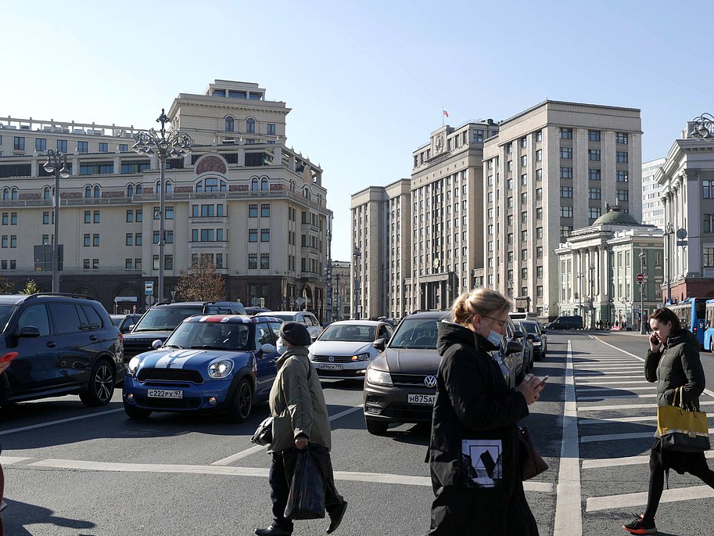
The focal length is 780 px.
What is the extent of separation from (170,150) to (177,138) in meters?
4.20

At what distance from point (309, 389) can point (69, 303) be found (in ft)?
30.2

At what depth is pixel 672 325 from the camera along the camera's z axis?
6.32 m

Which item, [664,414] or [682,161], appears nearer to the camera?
[664,414]

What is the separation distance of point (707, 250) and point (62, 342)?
7033cm

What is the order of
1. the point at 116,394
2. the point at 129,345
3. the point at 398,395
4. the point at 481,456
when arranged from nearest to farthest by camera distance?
1. the point at 481,456
2. the point at 398,395
3. the point at 116,394
4. the point at 129,345

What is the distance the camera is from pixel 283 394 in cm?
613

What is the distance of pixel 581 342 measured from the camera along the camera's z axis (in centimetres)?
5043

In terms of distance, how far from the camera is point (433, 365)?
1053 centimetres

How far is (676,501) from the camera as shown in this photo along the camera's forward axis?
6.92 meters

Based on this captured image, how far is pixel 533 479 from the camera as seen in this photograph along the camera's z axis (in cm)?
792

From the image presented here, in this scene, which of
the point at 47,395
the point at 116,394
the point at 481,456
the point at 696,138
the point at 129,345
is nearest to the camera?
the point at 481,456

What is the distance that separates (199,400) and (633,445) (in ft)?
19.7

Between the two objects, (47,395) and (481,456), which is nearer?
(481,456)

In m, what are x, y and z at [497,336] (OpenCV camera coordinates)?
(0.73, 0.36, 4.03)

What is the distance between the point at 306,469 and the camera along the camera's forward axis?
579cm

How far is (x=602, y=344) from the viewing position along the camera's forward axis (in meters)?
45.4

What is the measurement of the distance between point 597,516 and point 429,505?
1426mm

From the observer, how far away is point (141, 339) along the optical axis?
20260 millimetres

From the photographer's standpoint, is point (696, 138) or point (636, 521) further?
point (696, 138)

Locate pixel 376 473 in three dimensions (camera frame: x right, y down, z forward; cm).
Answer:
(21, 214, 818)

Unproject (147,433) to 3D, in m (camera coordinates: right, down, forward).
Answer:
(-2.86, 2.26, 10.94)

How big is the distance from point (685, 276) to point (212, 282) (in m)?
44.3
